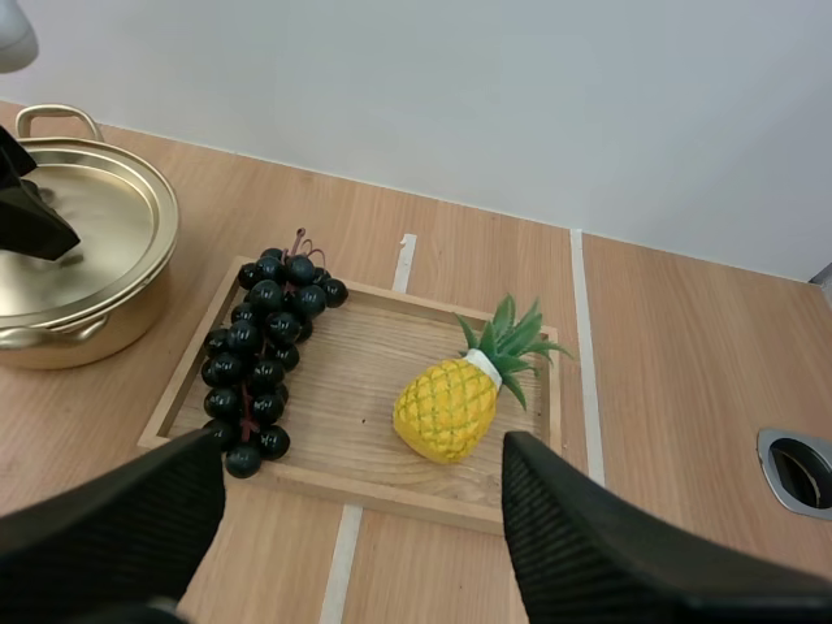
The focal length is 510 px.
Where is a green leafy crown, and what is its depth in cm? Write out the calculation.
Location: (503, 341)
Edges: (490, 361), (541, 315)
Apparent size = √((541 - 490)² + (361 - 315)²) = 69 px
Real size ≈ 4.5 cm
Depth = focal length × real size / apparent size = 510 × 4.5 / 69 = 33.3 cm
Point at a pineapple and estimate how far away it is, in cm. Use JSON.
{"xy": [446, 408], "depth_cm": 30.0}
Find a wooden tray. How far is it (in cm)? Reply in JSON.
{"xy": [368, 345], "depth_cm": 38.5}
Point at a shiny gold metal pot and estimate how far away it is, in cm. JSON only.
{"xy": [73, 311], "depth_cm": 28.8}
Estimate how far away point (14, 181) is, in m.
0.28
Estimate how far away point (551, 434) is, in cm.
34.9
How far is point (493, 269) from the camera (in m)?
0.47
